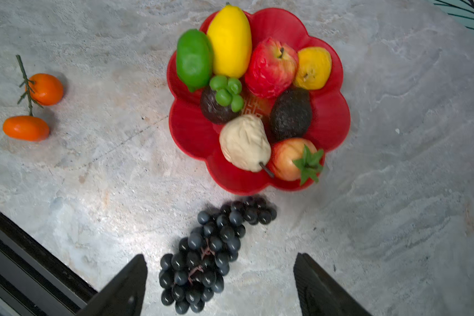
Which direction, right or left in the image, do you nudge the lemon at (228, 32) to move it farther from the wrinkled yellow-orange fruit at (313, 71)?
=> Left.
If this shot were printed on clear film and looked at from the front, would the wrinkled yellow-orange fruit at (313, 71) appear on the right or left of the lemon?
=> Right.
